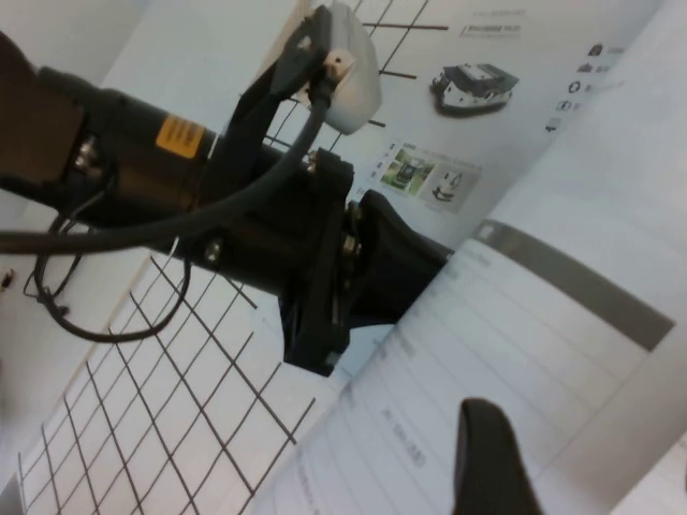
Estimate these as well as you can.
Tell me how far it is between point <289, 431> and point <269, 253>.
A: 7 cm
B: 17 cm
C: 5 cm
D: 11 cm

B: 17 cm

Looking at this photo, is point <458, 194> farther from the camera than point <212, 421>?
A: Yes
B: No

B: No

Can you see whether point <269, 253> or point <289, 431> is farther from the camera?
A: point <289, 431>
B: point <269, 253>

A: point <289, 431>

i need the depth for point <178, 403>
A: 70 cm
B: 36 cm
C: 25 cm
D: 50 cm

D: 50 cm

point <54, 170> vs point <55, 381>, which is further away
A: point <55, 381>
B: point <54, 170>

A: point <55, 381>

